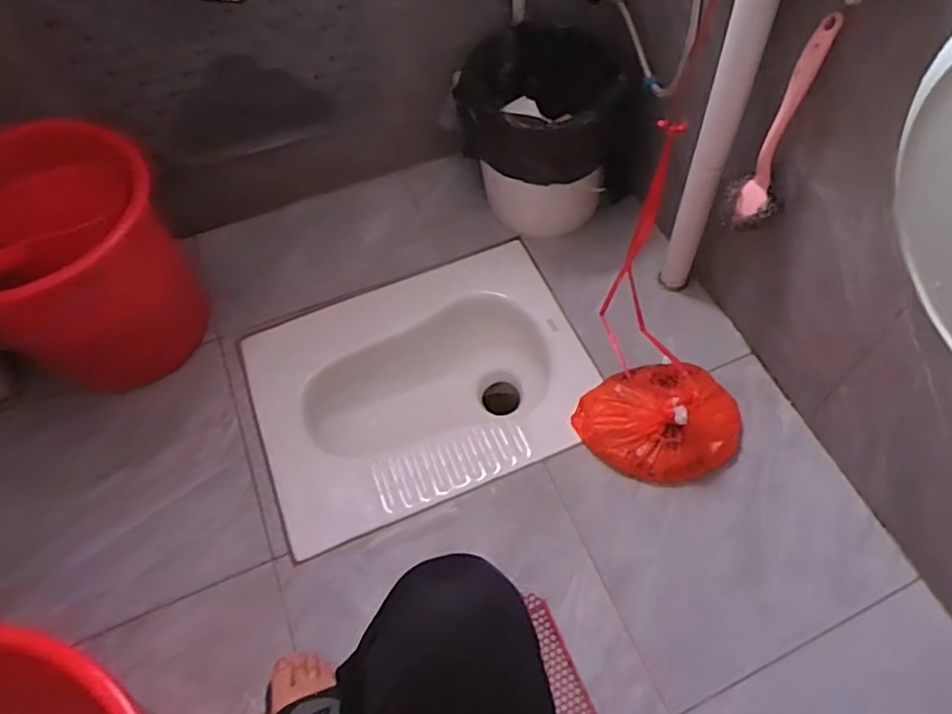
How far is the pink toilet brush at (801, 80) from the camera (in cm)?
74.6
